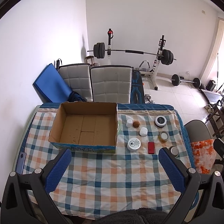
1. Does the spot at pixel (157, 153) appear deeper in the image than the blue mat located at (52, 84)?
No.
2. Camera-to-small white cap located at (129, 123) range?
~59.5 cm.
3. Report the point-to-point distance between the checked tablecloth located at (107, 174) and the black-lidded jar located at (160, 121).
~43.8 cm.
